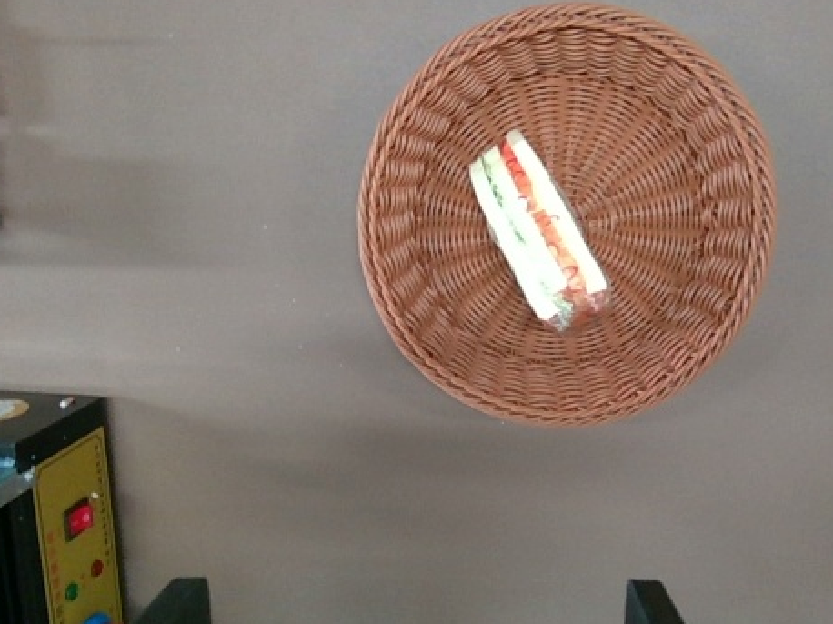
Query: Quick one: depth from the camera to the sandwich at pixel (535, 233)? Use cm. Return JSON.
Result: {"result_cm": 45.6}
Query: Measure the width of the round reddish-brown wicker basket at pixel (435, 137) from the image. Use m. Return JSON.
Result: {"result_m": 0.291}
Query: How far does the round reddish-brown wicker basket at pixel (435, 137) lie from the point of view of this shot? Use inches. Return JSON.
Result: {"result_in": 20.4}
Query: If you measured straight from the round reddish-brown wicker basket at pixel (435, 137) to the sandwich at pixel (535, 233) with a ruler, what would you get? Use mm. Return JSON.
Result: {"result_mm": 123}
